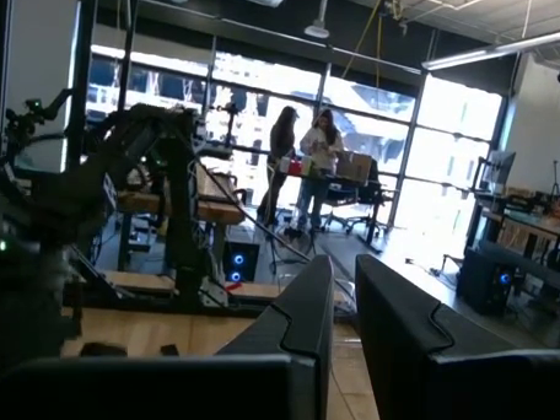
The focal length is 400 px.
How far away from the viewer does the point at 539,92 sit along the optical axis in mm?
4623

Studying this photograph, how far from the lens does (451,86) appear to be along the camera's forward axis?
15.603ft

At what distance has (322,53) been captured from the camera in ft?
14.714

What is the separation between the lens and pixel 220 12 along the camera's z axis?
13.816ft

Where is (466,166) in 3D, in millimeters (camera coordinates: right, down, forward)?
(2377, -557, 4918)

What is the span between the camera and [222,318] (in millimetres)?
822

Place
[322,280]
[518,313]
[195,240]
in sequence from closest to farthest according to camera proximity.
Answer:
[322,280] → [195,240] → [518,313]

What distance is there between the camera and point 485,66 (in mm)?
4700

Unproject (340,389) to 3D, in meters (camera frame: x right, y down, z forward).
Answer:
(0.100, 0.293, 0.646)

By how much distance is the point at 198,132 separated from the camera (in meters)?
0.642

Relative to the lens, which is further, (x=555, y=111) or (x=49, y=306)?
(x=555, y=111)

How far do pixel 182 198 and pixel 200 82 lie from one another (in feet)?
12.736

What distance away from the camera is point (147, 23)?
4.162 m

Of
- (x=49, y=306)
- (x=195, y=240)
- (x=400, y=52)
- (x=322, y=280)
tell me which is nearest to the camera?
(x=322, y=280)

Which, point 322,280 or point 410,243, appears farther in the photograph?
point 410,243

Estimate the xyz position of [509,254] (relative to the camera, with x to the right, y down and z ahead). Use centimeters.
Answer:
(201.5, 39.5, 335.3)

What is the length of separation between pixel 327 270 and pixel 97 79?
414.0 cm

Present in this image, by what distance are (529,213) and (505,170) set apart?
0.559 meters

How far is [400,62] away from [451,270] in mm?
2490

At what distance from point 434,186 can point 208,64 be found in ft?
9.982

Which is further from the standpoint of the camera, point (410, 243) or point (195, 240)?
point (410, 243)

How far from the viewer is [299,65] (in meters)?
4.490

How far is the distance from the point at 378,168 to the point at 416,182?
531 mm
